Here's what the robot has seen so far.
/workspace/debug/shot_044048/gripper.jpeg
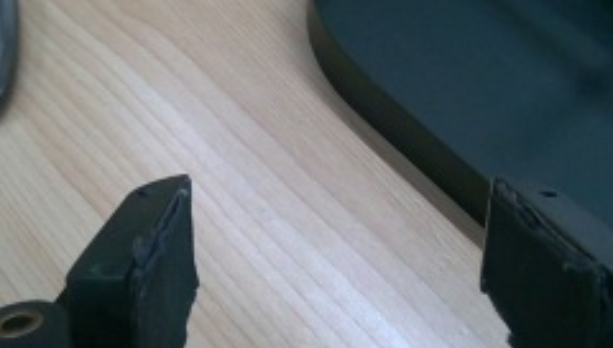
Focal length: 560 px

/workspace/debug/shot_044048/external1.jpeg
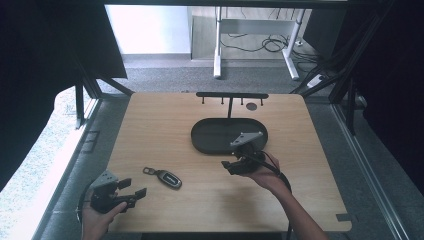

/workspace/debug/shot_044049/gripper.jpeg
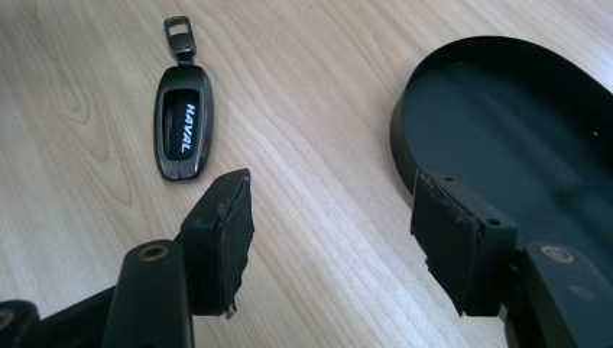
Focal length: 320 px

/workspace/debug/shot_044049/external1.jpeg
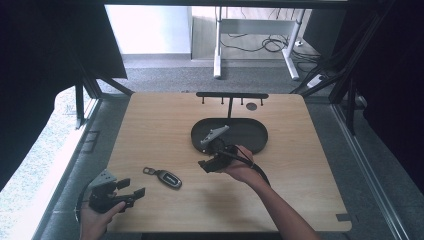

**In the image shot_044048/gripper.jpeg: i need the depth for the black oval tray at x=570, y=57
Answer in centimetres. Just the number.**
26.5

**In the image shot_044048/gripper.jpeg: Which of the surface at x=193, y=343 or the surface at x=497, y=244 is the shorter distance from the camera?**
surface at x=497, y=244

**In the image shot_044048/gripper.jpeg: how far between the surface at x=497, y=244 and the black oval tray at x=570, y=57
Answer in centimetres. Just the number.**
20.9

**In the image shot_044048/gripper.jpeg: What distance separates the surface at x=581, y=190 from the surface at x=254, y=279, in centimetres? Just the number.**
14.2

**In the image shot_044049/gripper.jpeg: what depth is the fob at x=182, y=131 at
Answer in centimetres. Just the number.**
22.1

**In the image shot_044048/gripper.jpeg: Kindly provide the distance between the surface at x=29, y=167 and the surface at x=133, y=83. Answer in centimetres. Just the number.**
5.7

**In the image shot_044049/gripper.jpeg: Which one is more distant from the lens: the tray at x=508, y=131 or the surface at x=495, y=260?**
tray at x=508, y=131

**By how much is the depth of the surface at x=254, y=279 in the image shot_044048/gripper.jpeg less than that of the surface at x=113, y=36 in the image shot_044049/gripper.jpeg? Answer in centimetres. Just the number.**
4.8

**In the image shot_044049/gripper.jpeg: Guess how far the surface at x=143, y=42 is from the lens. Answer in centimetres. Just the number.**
26.0

